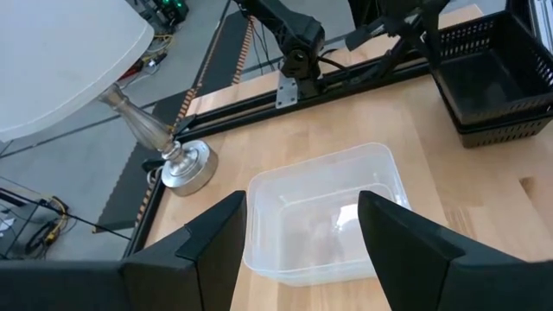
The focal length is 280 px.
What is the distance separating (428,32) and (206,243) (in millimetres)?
409

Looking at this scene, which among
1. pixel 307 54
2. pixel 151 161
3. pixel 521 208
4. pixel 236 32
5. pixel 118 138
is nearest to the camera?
pixel 521 208

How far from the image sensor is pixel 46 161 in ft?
10.95

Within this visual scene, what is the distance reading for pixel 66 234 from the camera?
7.480ft

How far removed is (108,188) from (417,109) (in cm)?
259.4

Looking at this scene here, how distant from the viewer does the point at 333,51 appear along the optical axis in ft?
2.28

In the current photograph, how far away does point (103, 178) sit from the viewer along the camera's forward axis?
2.54 meters

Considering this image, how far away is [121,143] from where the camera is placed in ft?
9.21

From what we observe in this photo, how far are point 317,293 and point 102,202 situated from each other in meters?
2.46

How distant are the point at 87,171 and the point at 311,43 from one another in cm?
299.7

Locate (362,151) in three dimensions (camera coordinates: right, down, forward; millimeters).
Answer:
(113, -9, 378)

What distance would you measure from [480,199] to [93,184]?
9.639 feet

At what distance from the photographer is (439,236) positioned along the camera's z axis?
2.71 inches

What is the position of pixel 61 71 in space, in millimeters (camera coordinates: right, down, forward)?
(-258, -103, 329)

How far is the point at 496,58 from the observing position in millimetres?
476

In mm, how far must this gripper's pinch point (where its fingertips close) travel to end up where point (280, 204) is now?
362

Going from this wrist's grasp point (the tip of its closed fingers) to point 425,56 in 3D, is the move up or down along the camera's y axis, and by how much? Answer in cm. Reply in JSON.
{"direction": "up", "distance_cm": 16.0}

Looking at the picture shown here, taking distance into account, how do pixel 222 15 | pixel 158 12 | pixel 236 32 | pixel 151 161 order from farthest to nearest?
pixel 158 12, pixel 222 15, pixel 236 32, pixel 151 161

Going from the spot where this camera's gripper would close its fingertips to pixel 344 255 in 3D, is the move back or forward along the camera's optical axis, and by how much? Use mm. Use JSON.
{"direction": "forward", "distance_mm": 280}

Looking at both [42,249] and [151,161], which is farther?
[42,249]

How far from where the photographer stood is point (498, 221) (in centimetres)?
33.6

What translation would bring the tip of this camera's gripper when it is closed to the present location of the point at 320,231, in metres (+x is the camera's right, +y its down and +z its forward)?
(0.054, 0.092, 0.316)

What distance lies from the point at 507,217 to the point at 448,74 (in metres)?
0.28

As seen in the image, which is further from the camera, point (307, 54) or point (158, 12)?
point (158, 12)

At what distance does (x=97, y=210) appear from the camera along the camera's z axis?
2.27 m

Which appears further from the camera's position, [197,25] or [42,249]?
[197,25]

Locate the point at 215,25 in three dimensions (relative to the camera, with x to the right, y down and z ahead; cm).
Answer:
(-85.8, -179.8, 377.1)
